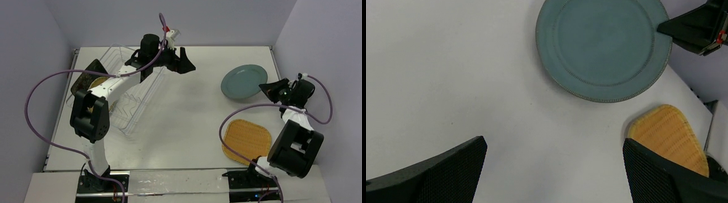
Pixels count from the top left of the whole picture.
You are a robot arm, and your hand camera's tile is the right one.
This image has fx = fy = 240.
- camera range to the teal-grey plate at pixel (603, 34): 0.40 m
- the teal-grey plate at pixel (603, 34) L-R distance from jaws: right: 0.07 m
